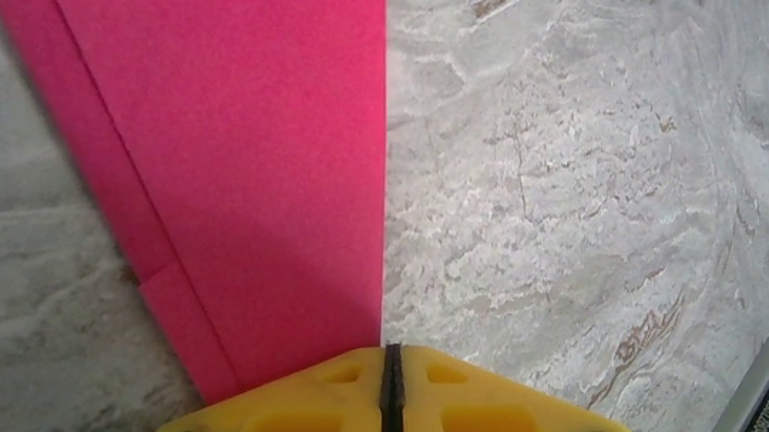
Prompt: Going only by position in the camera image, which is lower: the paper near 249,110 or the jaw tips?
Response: The jaw tips

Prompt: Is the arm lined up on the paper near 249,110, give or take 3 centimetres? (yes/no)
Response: No

